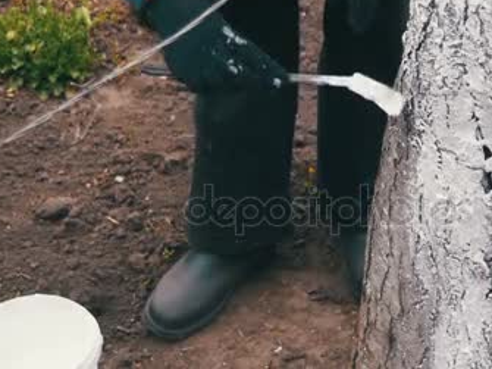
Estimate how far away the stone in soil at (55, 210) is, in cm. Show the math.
Edge pixels: (36, 209), (72, 209)
Physical size ≈ 8.3 cm
Apparent size = 72 - 36 = 36 px
Focal length ≈ 1140 px
Depth = focal length · physical size / apparent size = 1140 · 8.3 / 36 = 262.8 cm
